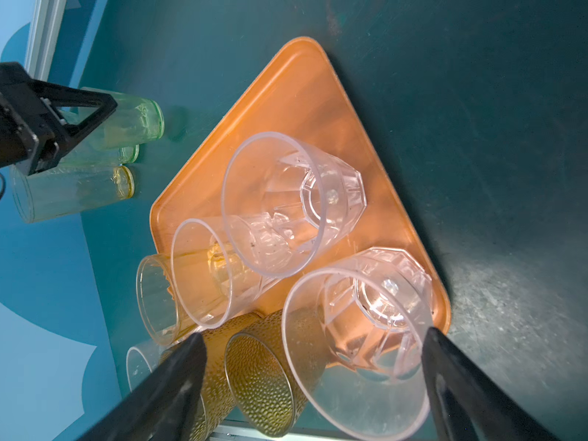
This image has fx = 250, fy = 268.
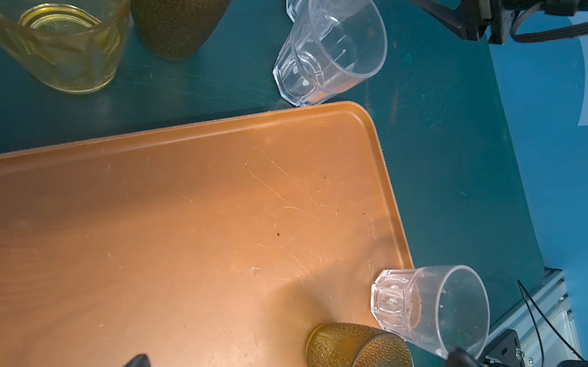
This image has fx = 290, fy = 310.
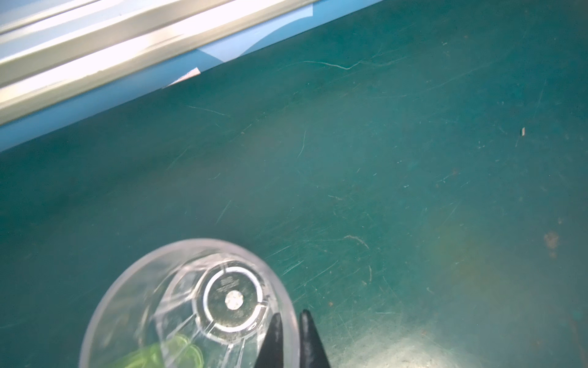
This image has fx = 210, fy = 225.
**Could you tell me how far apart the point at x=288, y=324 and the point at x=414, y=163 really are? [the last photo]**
About 17.7 centimeters

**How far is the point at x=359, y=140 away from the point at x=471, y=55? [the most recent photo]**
About 16.4 centimeters

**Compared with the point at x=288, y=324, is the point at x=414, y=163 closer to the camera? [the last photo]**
Nope

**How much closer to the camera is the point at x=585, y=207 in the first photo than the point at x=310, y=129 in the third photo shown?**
7.3 centimeters

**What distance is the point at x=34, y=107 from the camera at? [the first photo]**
About 22.9 centimeters

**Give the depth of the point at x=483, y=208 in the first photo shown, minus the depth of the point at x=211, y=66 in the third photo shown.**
-5.3 centimeters

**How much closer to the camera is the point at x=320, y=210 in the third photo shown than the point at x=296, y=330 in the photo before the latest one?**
8.8 centimeters

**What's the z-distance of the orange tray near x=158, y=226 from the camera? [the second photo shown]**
About 23.4 centimeters

